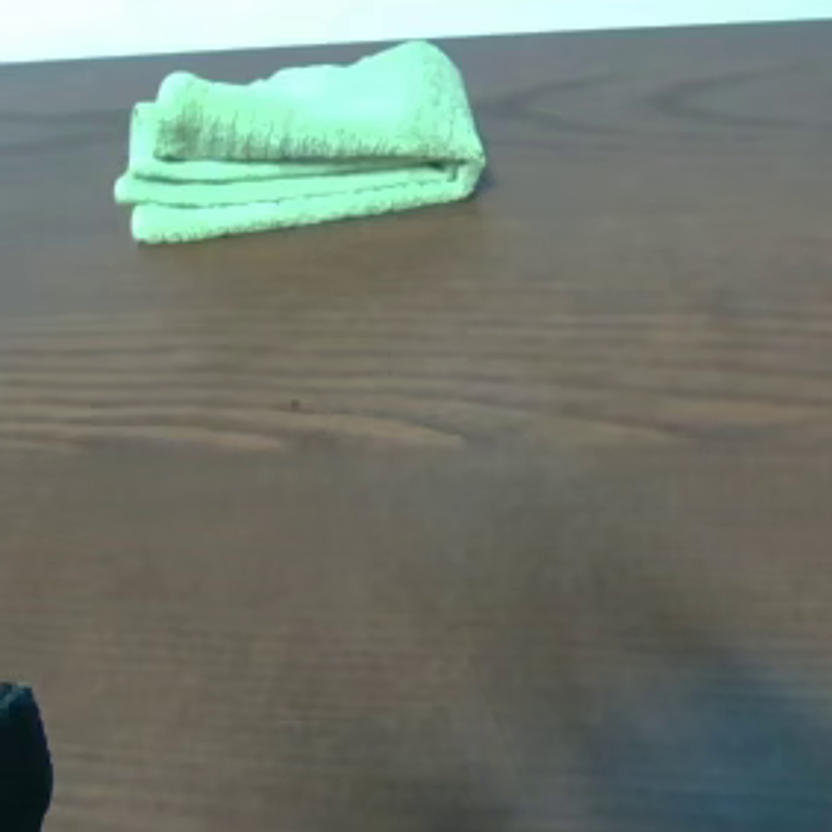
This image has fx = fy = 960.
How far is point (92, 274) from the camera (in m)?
0.42
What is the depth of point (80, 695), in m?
0.26
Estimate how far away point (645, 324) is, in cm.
36.6
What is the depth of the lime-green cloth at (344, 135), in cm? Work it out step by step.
Actual size ≈ 15.5 cm
Endpoints: (126, 165), (473, 118)
Size in pixels = √((473 − 126)² + (165 − 118)²) = 350 px
Depth = focal length × actual size / size in pixels = 960 × 15.5 / 350 = 42.5 cm
